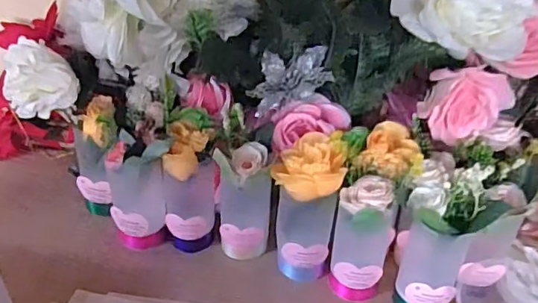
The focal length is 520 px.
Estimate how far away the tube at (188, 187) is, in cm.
53.9
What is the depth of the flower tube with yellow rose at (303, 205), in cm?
51.1
